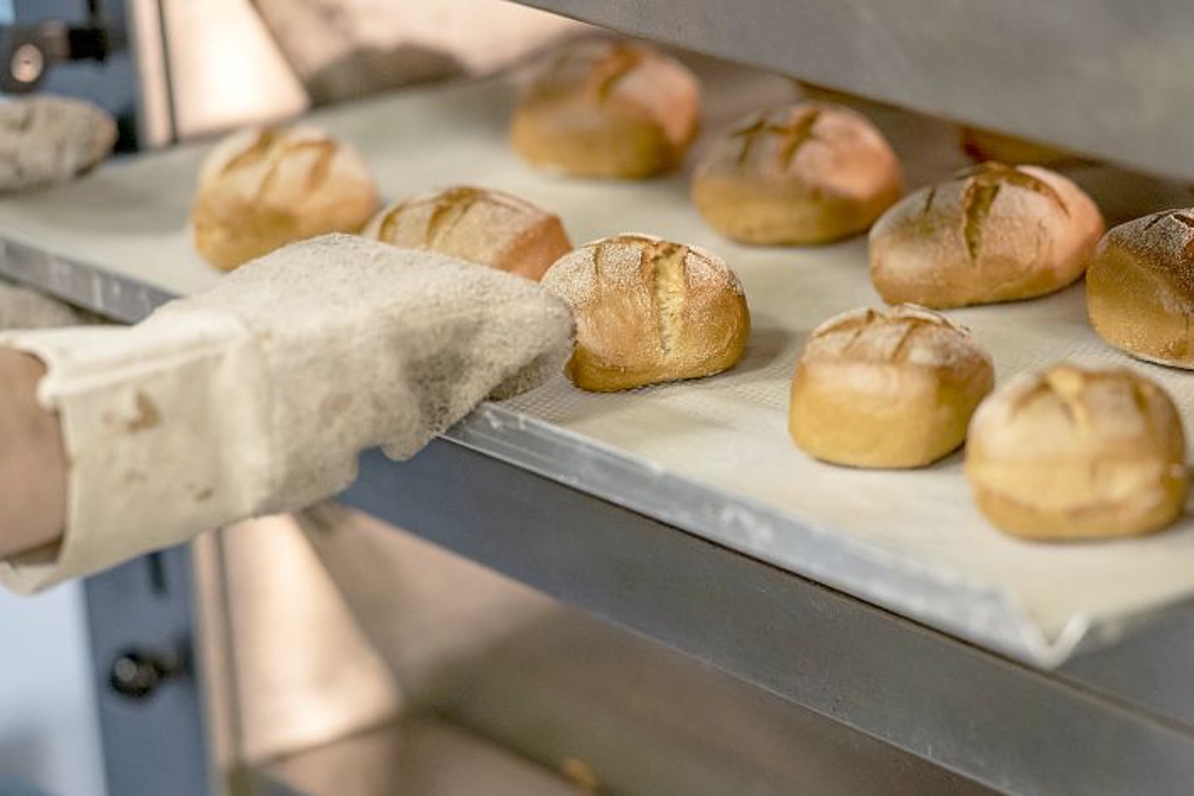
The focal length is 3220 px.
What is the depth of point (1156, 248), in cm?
139.5
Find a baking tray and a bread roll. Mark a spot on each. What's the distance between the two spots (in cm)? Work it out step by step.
Baking tray: pixel (719, 417), depth ≈ 136.4 cm
Bread roll: pixel (984, 238), depth ≈ 145.7 cm
Difference across the image ≈ 14.9 cm
Depth difference = 145.7 − 136.4 = 9.3 cm
Straight-line distance = √(difference across the image² + depth difference²) = √(14.9² + 9.3²) = 17.6 cm
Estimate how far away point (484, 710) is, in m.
1.81
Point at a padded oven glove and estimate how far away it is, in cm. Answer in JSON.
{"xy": [275, 392], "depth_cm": 131.0}
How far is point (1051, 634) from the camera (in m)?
1.14
